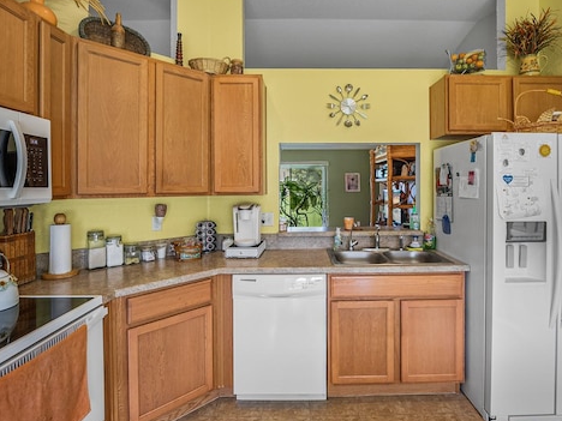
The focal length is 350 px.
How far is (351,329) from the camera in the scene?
2261 millimetres

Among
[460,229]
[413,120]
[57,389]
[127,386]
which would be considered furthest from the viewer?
[413,120]

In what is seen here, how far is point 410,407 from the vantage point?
2.22 metres

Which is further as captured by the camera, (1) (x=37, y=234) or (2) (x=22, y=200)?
(1) (x=37, y=234)

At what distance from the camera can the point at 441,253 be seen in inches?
102

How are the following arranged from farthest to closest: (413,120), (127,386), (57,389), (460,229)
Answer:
(413,120)
(460,229)
(127,386)
(57,389)

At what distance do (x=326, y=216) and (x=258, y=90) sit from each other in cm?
353

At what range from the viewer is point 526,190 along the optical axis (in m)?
1.90

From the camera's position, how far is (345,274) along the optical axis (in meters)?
2.25

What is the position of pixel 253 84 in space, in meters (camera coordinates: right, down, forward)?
(-0.19, -0.90, 2.46)

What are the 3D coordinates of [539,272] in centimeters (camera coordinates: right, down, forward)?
(154, 37, 197)

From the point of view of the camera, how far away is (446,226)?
254cm

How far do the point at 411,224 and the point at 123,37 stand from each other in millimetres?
2480

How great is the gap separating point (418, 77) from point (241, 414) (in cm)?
285

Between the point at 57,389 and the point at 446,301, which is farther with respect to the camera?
the point at 446,301

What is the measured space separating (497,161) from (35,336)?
2305mm

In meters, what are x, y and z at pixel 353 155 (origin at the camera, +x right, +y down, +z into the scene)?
(1.25, -0.95, 5.80)

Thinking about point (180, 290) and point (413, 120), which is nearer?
point (180, 290)

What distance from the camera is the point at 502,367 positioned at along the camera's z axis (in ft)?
6.48

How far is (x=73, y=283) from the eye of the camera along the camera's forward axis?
6.38 feet

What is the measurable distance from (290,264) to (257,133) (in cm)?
95

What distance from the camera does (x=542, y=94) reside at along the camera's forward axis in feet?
8.09

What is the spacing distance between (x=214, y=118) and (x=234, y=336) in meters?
1.49
